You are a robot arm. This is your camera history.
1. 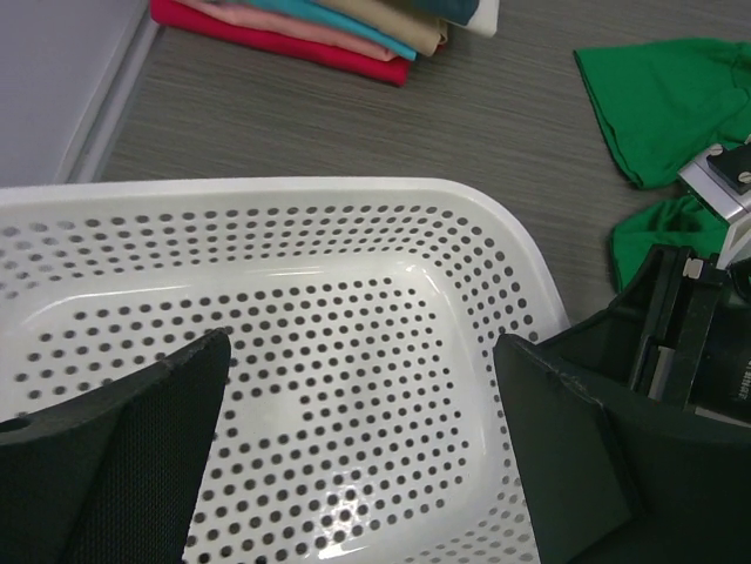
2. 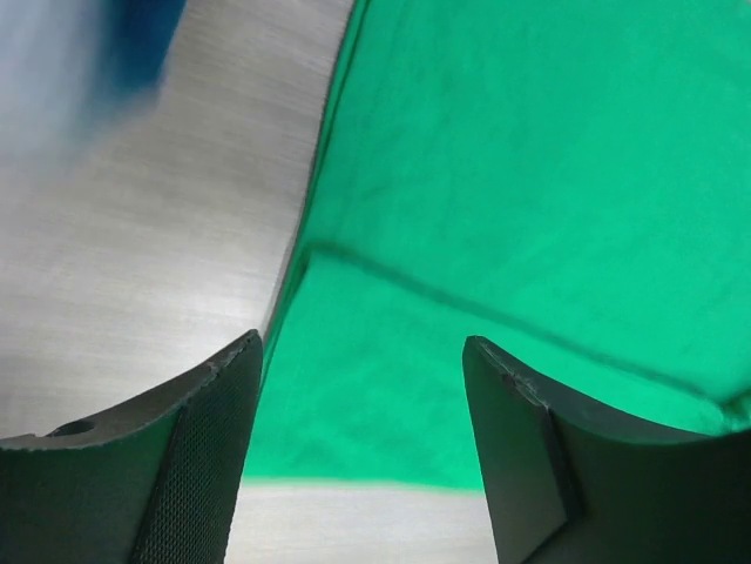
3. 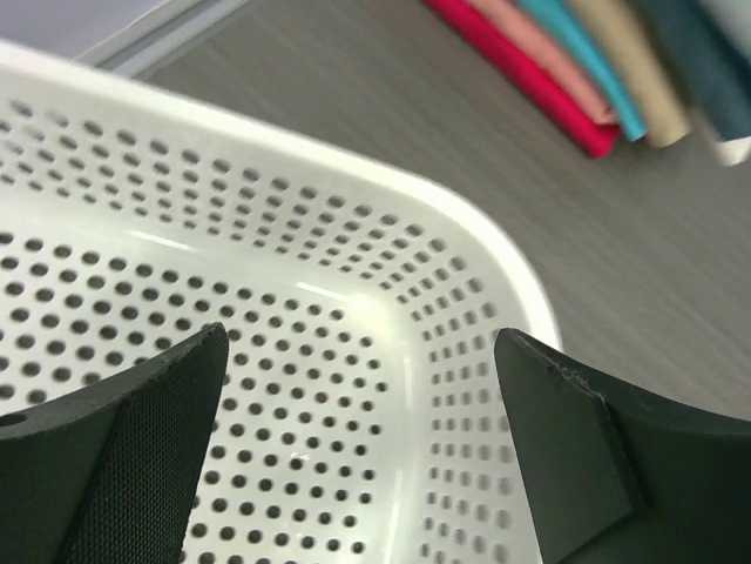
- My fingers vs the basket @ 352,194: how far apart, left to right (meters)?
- 0.006 meters left
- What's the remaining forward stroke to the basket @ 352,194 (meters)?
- 0.061 meters
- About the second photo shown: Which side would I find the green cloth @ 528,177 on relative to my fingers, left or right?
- Right
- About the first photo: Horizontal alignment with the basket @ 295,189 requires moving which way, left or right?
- Left
